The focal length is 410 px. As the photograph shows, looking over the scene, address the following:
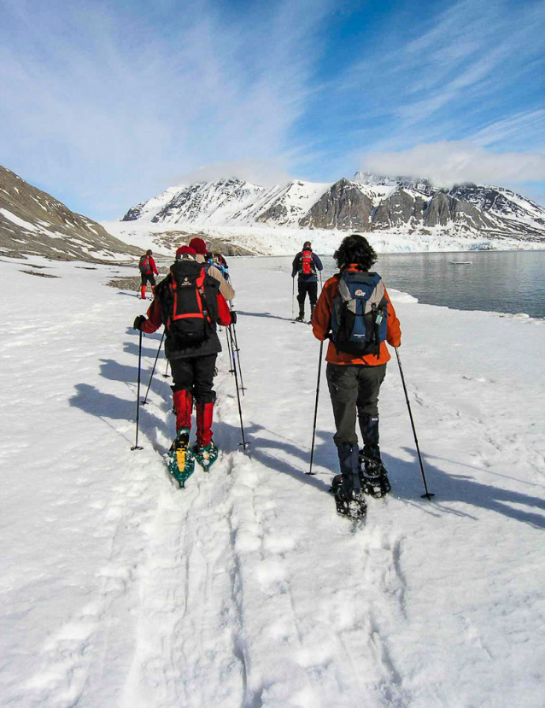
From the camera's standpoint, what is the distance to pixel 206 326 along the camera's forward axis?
14.7 ft

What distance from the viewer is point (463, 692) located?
221 cm

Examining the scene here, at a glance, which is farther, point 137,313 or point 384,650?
point 137,313

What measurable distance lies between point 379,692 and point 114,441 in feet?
13.9

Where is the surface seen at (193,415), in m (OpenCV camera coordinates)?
(-1.25, 0.98, 6.48)

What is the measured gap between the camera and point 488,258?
75.0 meters

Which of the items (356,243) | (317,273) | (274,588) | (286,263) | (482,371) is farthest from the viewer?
(286,263)

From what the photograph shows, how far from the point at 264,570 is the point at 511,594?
5.69 ft

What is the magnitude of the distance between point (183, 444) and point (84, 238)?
7604cm

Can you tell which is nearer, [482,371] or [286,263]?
[482,371]

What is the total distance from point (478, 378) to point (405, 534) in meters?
5.06

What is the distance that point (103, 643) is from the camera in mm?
2547

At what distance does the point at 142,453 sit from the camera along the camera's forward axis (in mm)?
5113

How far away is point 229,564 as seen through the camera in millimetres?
3225

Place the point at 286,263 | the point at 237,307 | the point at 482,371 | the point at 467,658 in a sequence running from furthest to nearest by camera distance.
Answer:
the point at 286,263 → the point at 237,307 → the point at 482,371 → the point at 467,658

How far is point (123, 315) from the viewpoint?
14914mm

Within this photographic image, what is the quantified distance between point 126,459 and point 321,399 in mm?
3371

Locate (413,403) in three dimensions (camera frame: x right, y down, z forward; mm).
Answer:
(2244, 791, 6531)

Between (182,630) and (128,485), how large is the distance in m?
1.99

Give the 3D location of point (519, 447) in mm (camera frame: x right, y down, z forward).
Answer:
(2984, 1134, 4934)

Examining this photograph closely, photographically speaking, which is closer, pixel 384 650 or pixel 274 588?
pixel 384 650

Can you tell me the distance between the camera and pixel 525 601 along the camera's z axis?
2.73m

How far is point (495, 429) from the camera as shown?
547cm
